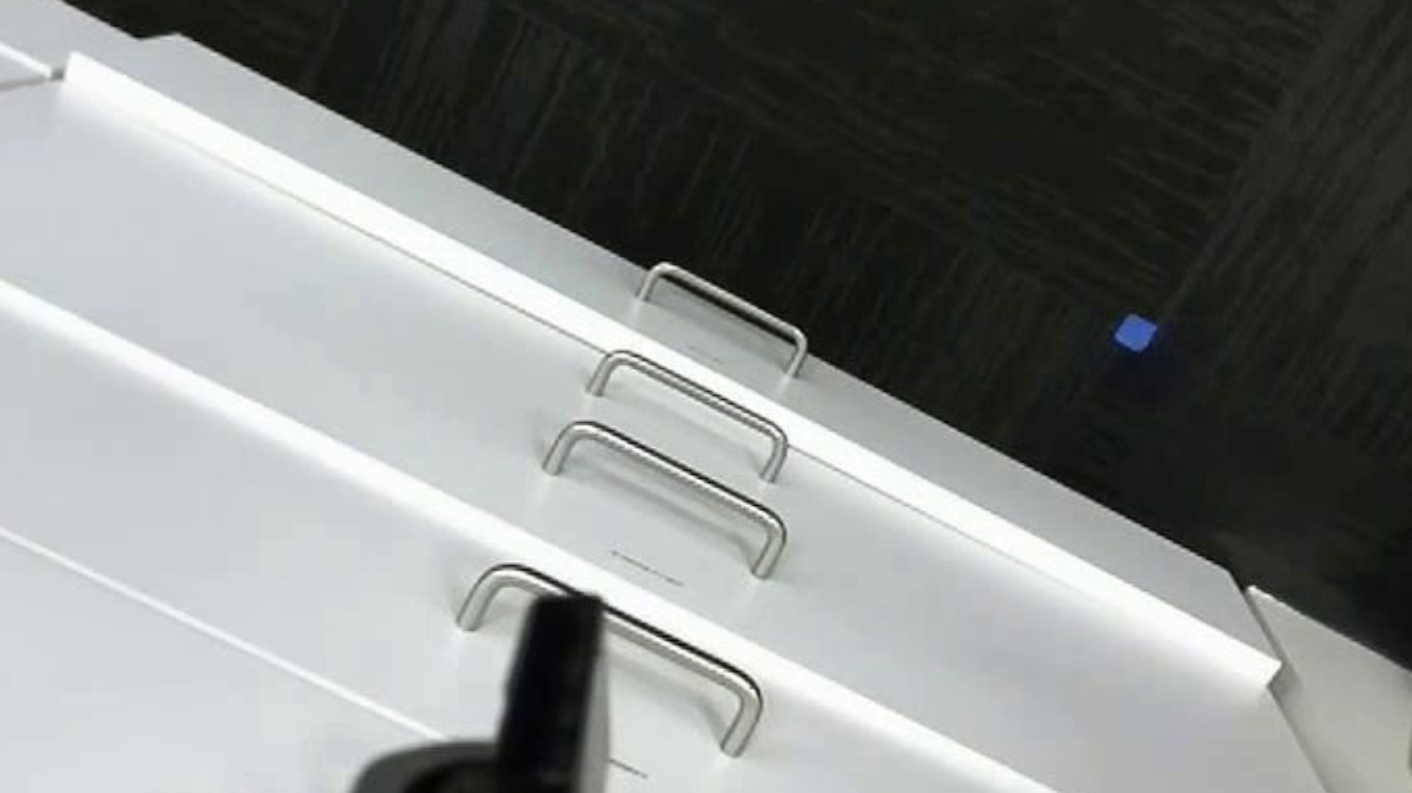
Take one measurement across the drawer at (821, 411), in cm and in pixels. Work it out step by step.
Real size ≈ 76.9 cm
Edge pixels: (116, 54), (1266, 637)
Apparent size = √((1266 − 116)² + (637 − 54)²) = 1289 px
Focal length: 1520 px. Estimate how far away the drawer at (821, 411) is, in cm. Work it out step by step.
Depth = focal length × real size ÷ apparent size = 1520 × 76.9 ÷ 1289 = 90.7 cm
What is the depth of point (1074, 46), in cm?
104.7
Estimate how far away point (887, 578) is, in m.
0.76
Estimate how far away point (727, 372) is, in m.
0.89
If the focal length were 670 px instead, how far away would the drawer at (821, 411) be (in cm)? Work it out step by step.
Depth = focal length × real size ÷ apparent size = 670 × 76.9 ÷ 1289 = 40.0 cm
